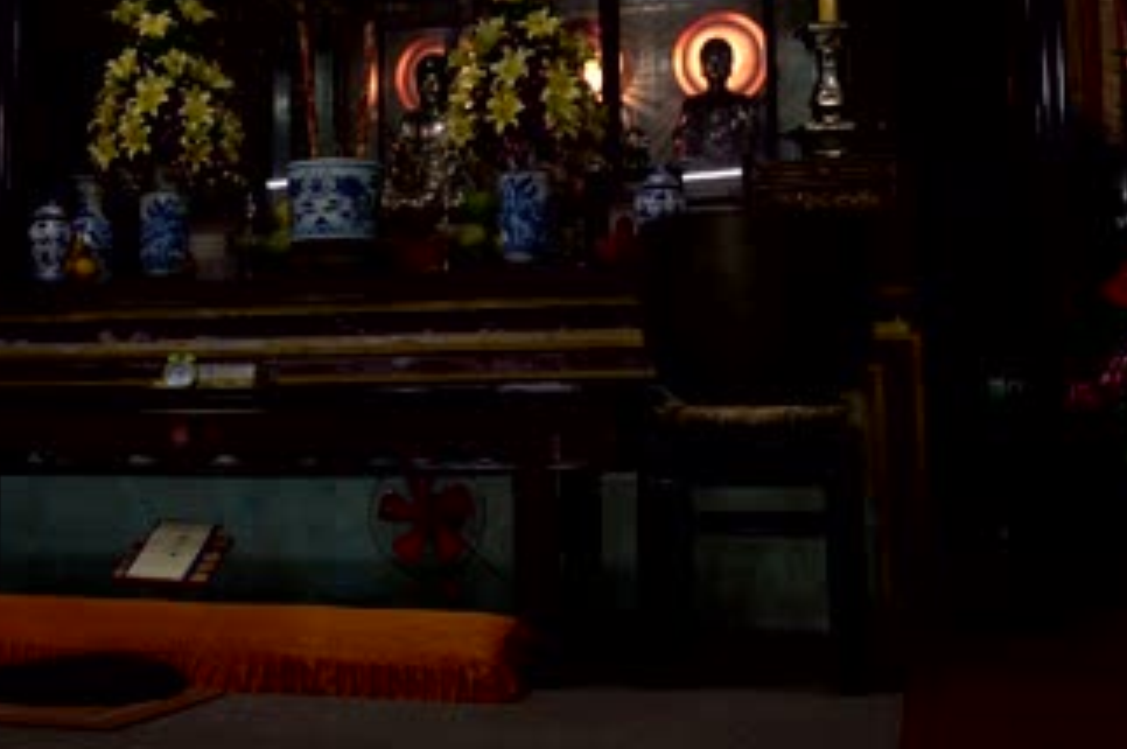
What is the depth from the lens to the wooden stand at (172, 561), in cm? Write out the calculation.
Edge pixels: (113, 577), (232, 540)
True span across the line of sight ≈ 24.4 cm
Span in the image = √((232 − 113)² + (577 − 540)²) = 125 px
Focal length ≈ 1630 px
Depth = focal length × true span ÷ span in the image = 1630 × 24.4 ÷ 125 = 318.2 cm
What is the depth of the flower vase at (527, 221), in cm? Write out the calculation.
Edge pixels: (524, 170), (523, 262)
True span across the line of sight ≈ 21.6 cm
Span in the image = √((524 − 523)² + (262 − 170)²) = 92 px
Depth = focal length × true span ÷ span in the image = 1630 × 21.6 ÷ 92 = 382.7 cm
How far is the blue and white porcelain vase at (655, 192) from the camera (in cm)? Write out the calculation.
Edge pixels: (658, 166), (658, 220)
True span across the line of sight ≈ 12.2 cm
Span in the image = 220 − 166 = 54 px
Depth = focal length × true span ÷ span in the image = 1630 × 12.2 ÷ 54 = 368.3 cm
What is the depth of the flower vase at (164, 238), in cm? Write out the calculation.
Edge pixels: (164, 190), (164, 276)
True span across the line of sight ≈ 21.7 cm
Span in the image = 276 − 190 = 86 px
Depth = focal length × true span ÷ span in the image = 1630 × 21.7 ÷ 86 = 411.3 cm
